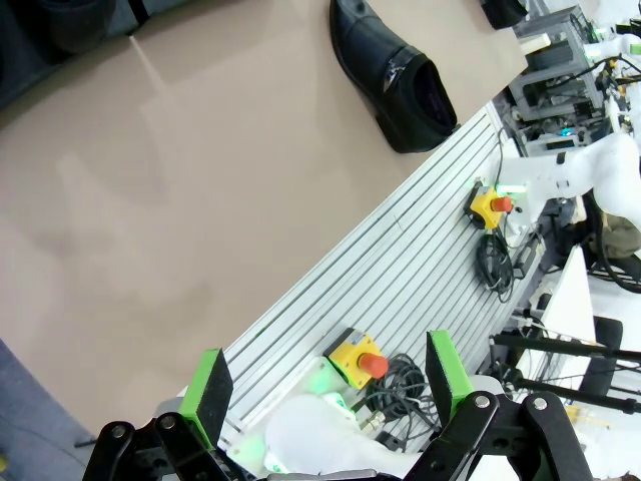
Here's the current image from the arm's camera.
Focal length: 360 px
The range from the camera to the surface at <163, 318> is 0.357m.
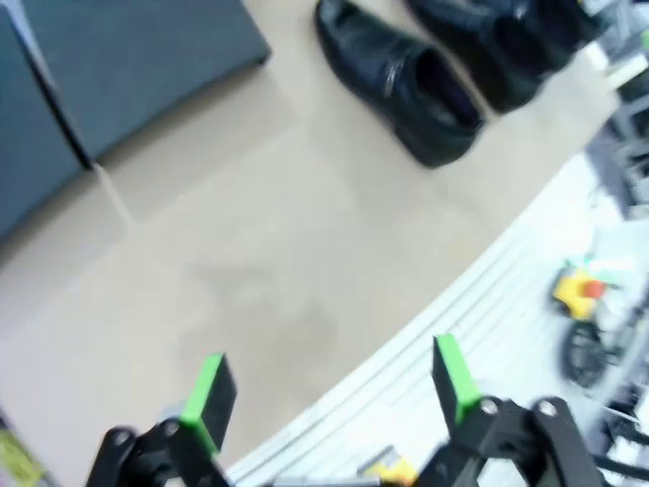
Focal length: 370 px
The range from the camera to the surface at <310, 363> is 0.392m.
